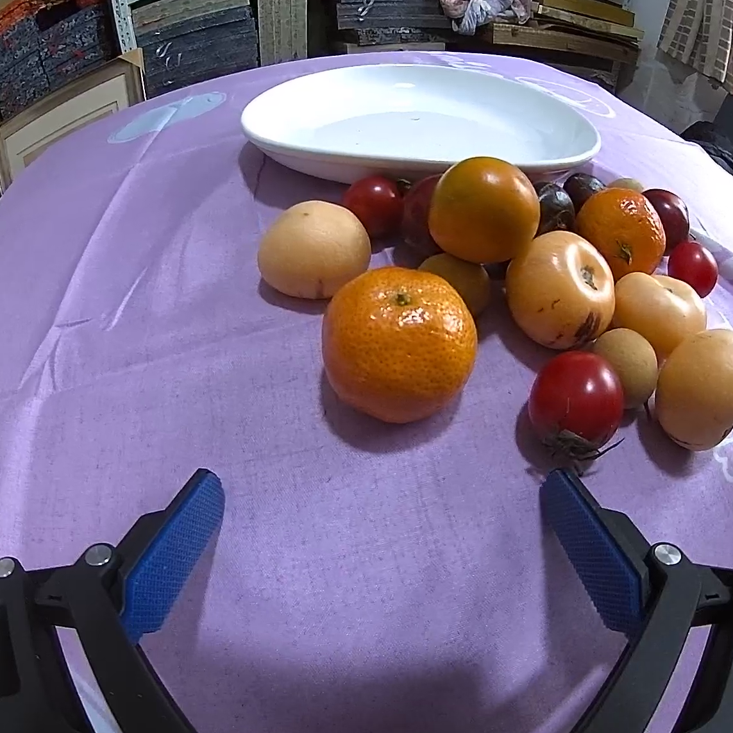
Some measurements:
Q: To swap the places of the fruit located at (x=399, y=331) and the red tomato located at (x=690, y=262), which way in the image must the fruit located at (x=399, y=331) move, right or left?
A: Right
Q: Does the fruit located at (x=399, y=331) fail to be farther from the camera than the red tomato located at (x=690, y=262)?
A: Yes
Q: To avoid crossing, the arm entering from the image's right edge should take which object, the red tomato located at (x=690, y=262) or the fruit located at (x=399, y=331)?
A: The red tomato
